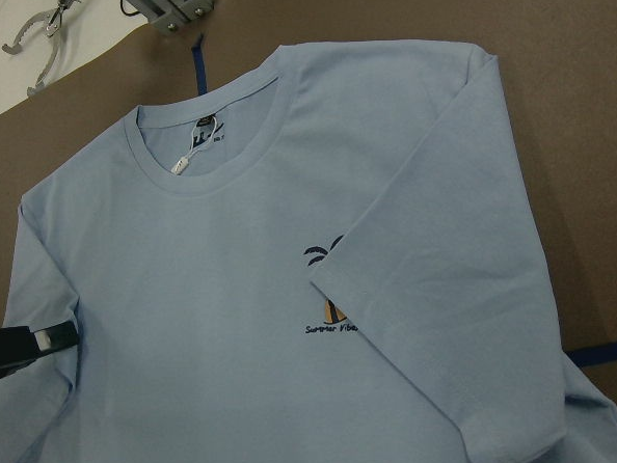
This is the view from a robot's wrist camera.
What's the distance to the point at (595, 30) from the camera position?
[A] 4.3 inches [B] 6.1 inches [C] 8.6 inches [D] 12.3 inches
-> D
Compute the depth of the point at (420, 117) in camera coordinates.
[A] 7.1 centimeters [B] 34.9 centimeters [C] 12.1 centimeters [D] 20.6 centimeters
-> B
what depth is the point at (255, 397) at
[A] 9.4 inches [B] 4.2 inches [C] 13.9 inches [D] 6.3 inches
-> C
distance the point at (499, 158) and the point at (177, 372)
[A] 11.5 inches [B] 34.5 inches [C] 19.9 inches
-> A
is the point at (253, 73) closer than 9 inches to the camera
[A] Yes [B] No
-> B
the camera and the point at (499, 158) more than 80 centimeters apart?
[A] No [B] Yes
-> A
